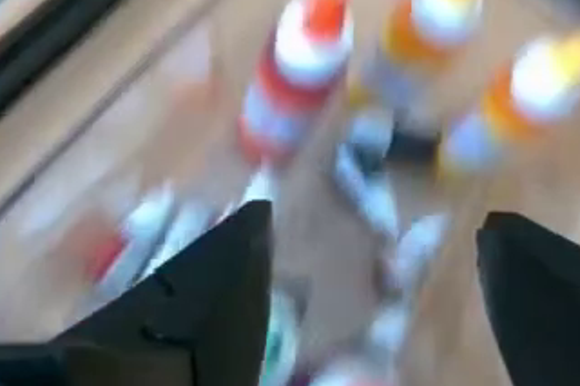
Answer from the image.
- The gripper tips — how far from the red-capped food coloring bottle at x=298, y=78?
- 4.4 in
